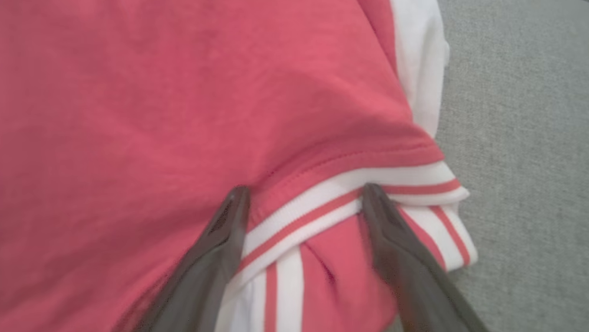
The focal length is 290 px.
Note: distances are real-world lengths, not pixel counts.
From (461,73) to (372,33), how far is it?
7.9cm

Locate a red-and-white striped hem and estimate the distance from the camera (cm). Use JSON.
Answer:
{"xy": [340, 202], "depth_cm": 9.9}

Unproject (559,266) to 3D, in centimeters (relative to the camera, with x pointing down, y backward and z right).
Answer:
(3.9, -10.4, 10.3)

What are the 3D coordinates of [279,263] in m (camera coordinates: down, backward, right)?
(0.031, -0.092, -0.005)

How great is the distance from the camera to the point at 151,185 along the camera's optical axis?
0.09m

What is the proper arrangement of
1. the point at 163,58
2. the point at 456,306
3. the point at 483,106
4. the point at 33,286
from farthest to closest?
1. the point at 483,106
2. the point at 163,58
3. the point at 33,286
4. the point at 456,306

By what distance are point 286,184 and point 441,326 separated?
61 mm

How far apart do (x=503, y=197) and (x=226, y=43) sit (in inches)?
4.93

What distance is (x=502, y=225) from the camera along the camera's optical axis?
110mm

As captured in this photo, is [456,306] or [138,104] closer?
[456,306]

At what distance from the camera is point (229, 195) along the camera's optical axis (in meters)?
0.10

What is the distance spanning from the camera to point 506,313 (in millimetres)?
97

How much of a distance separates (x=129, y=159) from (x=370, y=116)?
7.8 centimetres

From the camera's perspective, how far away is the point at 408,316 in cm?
6.9

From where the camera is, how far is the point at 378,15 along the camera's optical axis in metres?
0.10

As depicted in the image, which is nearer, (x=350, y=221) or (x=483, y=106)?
(x=350, y=221)

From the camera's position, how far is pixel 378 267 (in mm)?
85

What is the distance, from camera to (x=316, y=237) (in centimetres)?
9.5
